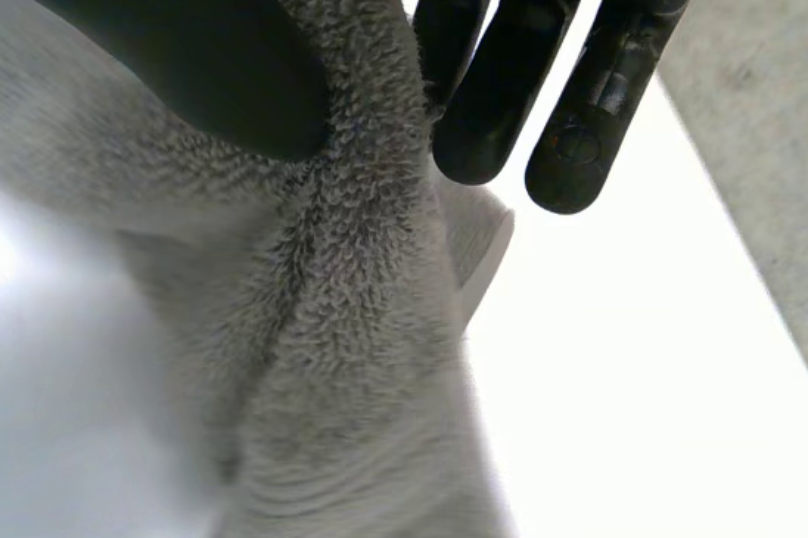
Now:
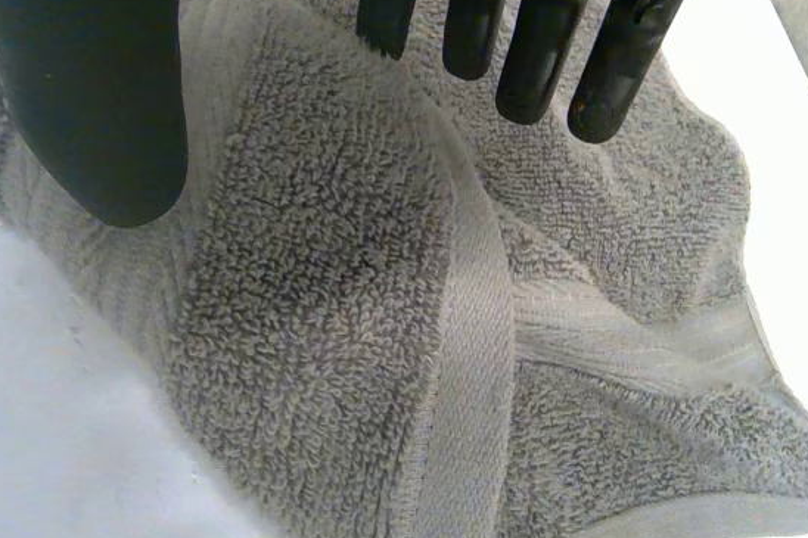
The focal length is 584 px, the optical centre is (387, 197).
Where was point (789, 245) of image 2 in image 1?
[625, 219]
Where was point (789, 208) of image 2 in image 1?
[626, 189]
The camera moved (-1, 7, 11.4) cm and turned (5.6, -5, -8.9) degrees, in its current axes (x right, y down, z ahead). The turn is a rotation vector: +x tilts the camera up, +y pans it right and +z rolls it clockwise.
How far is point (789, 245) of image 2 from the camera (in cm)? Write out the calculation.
Match in image 1: (625, 219)
Lens distortion: small
With the camera's turn undone = (625, 219) rotated by (-5.6, 5, 8.9) degrees = (679, 321)
Shift in x = 679 - 789 = -110 px
Pixels from centre = 679 - 387 = 292 px
Depth = (focal length × move right - pixels from centre × move ahead) / shift = (584 × (-1) - 292 × 11.4) / (-110) = (-584 - 3328.8) / (-110) = -3912.8 / (-110) = 35.6 cm
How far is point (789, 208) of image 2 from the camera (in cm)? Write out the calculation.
Match in image 1: (626, 189)
Lens distortion: small
With the camera's turn undone = (626, 189) rotated by (-5.6, 5, 8.9) degrees = (683, 290)
Shift in x = 683 - 789 = -106 px
Pixels from centre = 683 - 387 = 296 px
Depth = (focal length × move right - pixels from centre × move ahead) / shift = (584 × (-1) - 296 × 11.4) / (-106) = (-584 - 3374.4) / (-106) = -3958.4 / (-106) = 37.3 cm
